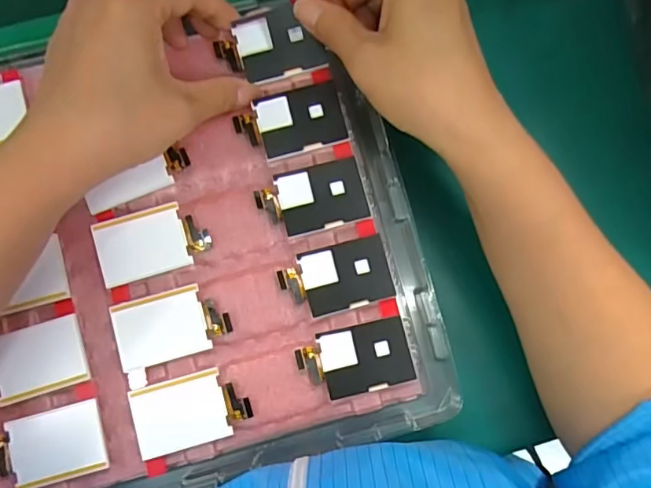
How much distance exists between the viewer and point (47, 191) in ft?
0.689

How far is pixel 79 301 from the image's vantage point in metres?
0.274

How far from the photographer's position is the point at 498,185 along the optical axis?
242mm

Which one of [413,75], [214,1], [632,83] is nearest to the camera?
[413,75]

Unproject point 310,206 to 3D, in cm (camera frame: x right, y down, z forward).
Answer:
(-0.8, -2.0, 27.8)

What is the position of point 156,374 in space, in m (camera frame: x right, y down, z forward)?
(-0.088, 0.068, 0.270)

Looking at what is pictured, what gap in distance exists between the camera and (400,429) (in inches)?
10.86

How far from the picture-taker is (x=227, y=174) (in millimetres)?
284

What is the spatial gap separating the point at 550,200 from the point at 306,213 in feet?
0.392

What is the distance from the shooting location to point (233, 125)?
0.923ft

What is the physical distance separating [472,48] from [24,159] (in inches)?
7.71

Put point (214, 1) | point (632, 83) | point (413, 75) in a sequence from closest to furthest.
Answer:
point (413, 75) < point (214, 1) < point (632, 83)

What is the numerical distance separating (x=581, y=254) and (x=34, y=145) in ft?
0.788

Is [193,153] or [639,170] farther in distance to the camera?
[639,170]

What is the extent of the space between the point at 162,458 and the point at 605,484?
212 mm

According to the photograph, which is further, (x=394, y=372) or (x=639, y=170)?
(x=639, y=170)

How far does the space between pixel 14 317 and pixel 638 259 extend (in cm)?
36.5

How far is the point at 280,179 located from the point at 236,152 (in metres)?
0.029

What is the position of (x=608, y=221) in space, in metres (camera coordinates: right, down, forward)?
(0.183, -0.015, 0.337)

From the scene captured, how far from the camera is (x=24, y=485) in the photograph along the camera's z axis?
0.258 m

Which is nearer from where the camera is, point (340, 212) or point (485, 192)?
point (485, 192)

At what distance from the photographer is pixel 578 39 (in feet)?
1.078

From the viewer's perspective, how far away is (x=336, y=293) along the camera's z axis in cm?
27.3
